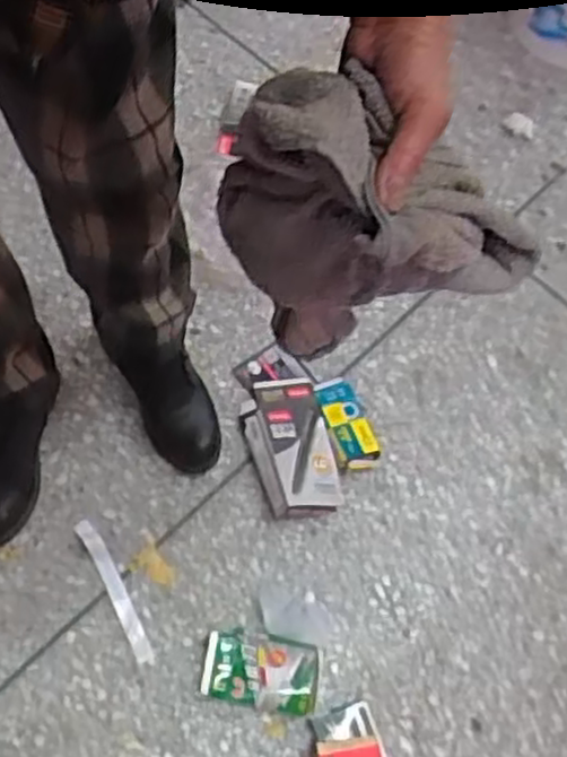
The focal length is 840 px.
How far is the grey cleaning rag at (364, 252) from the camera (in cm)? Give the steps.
Edges: (257, 88), (532, 270)
True size ~ 20.3 cm
Size in pixels = sqrt((532 - 257)**2 + (270 - 88)**2) = 330 px
Distance from the camera = focal length * true size / size in pixels = 840 * 20.3 / 330 = 51.7 cm
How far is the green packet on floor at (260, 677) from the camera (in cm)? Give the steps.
Edges: (203, 659), (318, 683)
True size ~ 14.1 cm
Size in pixels = sqrt((318 - 203)**2 + (683 - 659)**2) = 117 px
Distance from the camera = focal length * true size / size in pixels = 840 * 14.1 / 117 = 101.2 cm
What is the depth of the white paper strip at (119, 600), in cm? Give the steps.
Edges: (81, 520), (150, 664)
True size ~ 20.1 cm
Size in pixels = sqrt((150 - 81)**2 + (664 - 520)**2) = 160 px
Distance from the camera = focal length * true size / size in pixels = 840 * 20.1 / 160 = 105.5 cm
